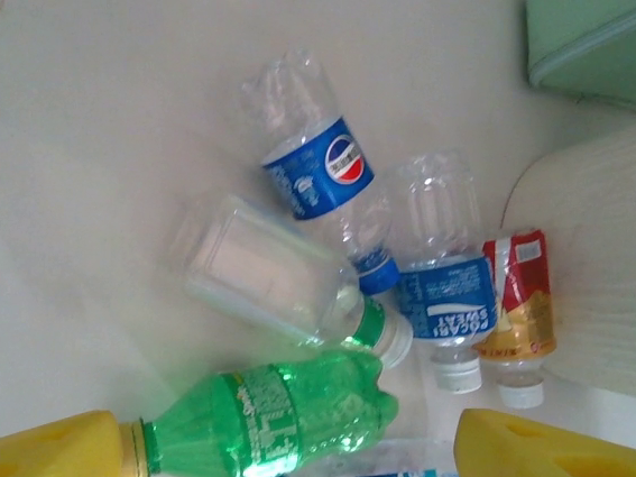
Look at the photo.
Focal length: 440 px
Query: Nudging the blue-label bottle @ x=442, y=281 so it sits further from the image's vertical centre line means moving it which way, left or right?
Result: Right
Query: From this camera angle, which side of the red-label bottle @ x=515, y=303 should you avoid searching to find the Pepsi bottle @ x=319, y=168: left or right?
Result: Right
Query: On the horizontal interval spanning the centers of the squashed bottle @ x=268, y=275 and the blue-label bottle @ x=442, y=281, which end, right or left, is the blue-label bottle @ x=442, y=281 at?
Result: Right
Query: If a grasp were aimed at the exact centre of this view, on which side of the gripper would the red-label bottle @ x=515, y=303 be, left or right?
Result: Right
